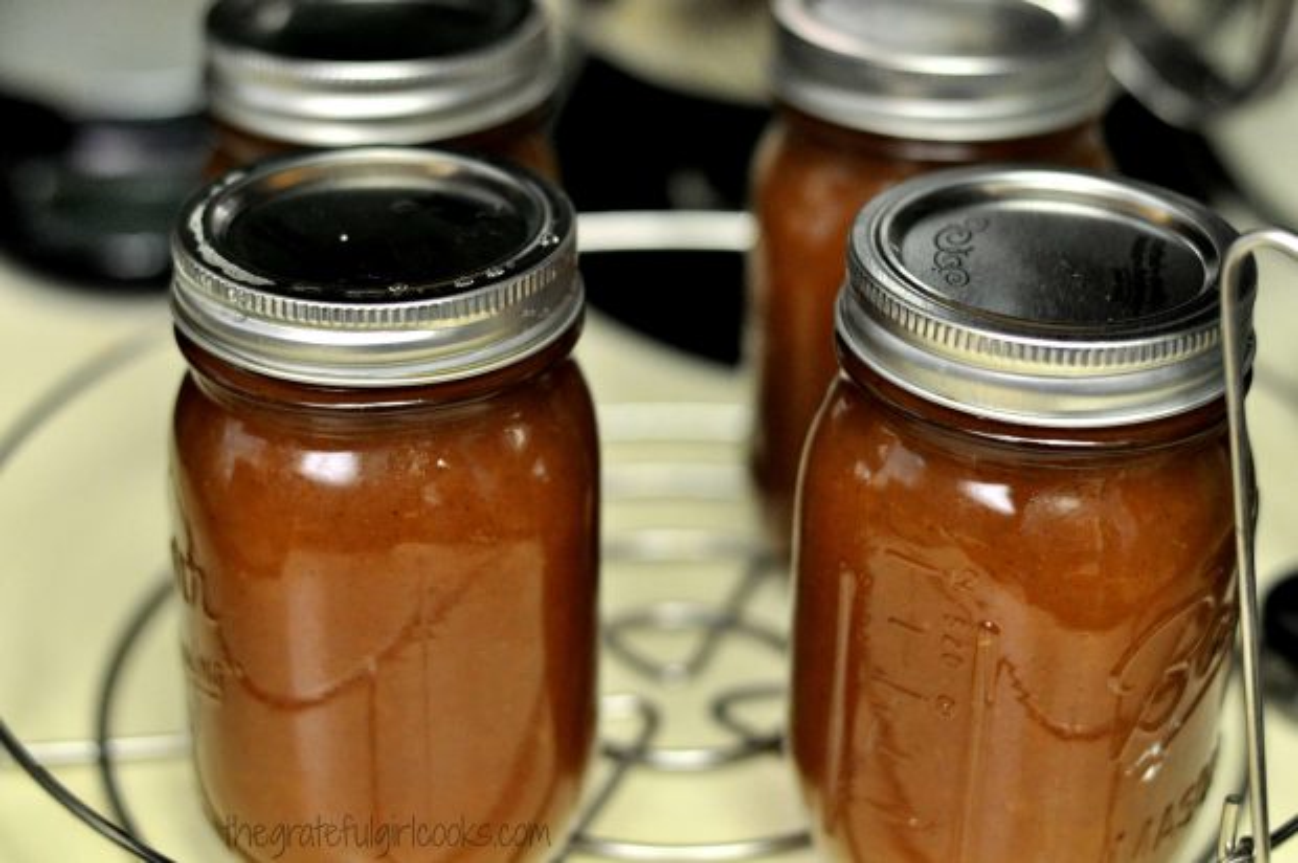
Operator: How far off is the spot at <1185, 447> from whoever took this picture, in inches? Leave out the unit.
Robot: 19.3
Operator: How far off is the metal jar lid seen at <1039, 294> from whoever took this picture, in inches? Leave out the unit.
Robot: 19.5
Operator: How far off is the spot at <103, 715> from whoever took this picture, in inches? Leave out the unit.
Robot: 23.5
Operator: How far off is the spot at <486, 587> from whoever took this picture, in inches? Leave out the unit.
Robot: 19.9
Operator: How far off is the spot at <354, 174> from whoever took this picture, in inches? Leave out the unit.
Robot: 21.4
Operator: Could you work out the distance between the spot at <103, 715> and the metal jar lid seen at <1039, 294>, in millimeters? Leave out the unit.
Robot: 229
